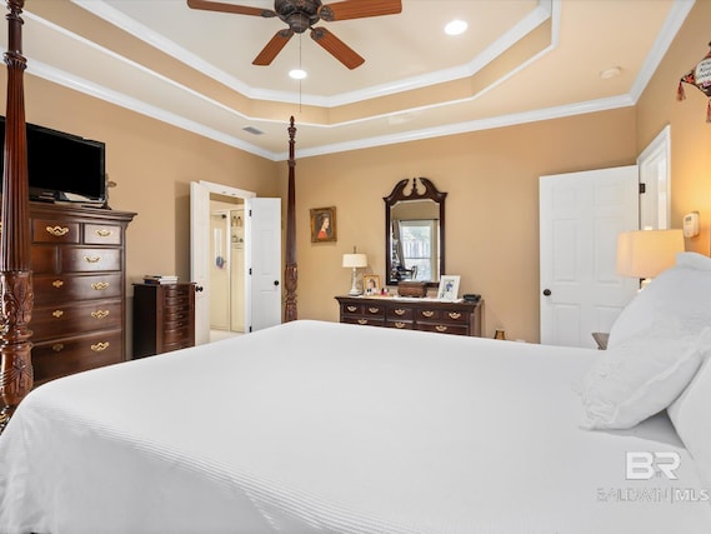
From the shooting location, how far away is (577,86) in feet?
10.9

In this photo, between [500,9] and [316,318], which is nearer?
[500,9]

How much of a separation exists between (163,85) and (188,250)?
1.70 meters

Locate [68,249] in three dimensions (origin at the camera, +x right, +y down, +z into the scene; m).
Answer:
(-2.02, -0.12, 2.63)

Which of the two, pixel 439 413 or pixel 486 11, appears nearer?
pixel 439 413

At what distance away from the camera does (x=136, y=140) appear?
3646 millimetres

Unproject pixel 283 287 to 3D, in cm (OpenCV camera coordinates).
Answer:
(-101, 28, 521)

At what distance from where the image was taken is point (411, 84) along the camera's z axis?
383cm

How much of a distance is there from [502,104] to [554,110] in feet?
1.86

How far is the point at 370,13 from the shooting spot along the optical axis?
223cm

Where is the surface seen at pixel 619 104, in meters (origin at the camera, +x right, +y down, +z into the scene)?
(2.47, -1.52, 3.57)

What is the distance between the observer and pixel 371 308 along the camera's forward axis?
4.24 metres

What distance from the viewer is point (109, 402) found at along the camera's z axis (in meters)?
1.09

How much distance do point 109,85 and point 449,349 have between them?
3.60 metres

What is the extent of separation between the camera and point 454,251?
14.2 feet

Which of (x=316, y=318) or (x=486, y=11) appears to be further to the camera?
(x=316, y=318)

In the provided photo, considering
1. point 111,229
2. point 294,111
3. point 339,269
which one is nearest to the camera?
point 111,229

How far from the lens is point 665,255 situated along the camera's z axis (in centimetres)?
209

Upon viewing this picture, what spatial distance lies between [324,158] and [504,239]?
2.56m

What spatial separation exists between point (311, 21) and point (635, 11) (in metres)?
1.97

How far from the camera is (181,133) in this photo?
411 centimetres

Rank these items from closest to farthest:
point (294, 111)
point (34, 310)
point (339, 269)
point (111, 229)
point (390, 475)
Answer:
point (390, 475) < point (34, 310) < point (111, 229) < point (294, 111) < point (339, 269)

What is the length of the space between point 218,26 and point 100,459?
10.1 ft
